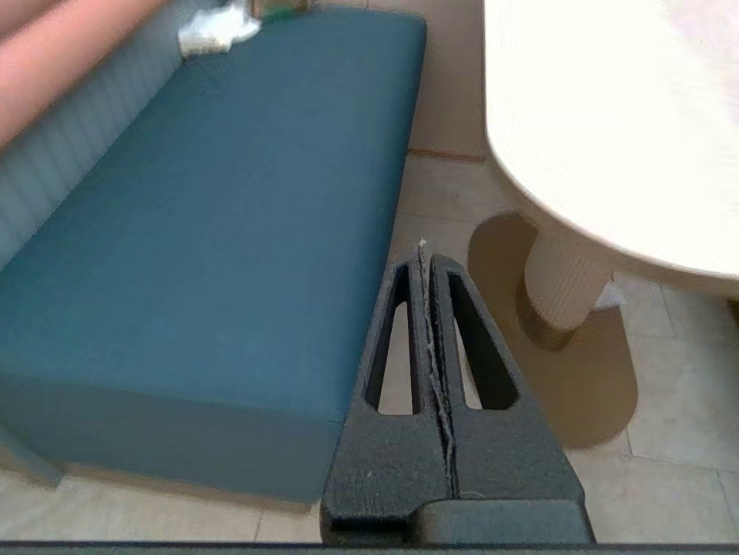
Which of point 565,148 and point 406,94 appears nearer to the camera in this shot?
point 565,148

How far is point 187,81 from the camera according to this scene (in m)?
1.060

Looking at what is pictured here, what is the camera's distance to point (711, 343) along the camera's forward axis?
1.268 m

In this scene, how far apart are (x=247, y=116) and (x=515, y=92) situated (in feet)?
2.092

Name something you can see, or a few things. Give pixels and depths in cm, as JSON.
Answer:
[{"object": "pale wood-grain tabletop", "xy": [637, 132], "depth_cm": 45.0}]

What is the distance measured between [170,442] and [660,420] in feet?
3.410

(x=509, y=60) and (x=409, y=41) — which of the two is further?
(x=409, y=41)

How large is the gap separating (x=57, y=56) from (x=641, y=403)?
4.277 feet

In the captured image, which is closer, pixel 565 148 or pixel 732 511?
pixel 565 148

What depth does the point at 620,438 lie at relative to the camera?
1100 mm

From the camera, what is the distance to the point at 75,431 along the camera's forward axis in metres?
0.730

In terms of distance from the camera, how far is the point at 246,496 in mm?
885

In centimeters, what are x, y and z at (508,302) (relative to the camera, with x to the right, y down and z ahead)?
(35.3, 6.3, 127.5)

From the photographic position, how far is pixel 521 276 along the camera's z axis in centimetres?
132.6

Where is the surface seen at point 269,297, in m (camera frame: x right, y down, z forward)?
(-0.133, 0.027, 0.677)

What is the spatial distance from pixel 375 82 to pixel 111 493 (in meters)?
0.985

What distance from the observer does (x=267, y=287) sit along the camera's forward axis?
2.261ft

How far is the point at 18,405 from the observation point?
67.9 centimetres
